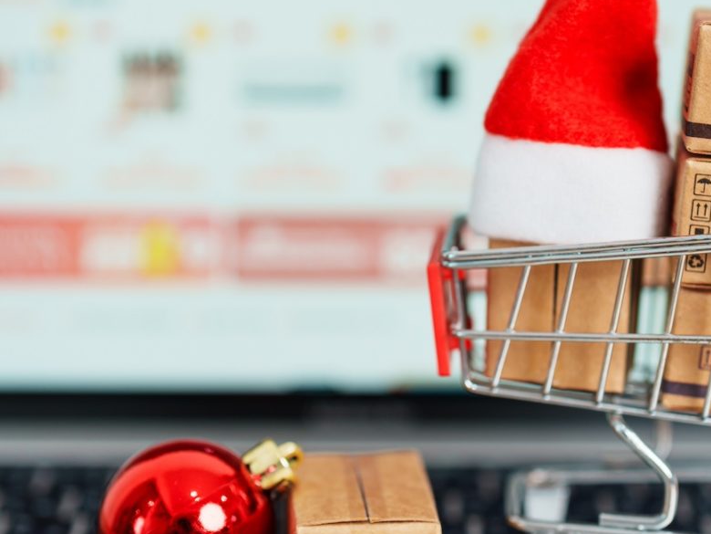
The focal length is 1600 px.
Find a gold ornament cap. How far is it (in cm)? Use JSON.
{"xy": [273, 464], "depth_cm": 36.2}
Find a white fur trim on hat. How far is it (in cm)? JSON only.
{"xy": [569, 192], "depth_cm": 34.7}
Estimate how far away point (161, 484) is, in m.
0.351
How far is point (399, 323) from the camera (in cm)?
48.1
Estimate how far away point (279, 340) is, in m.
0.482
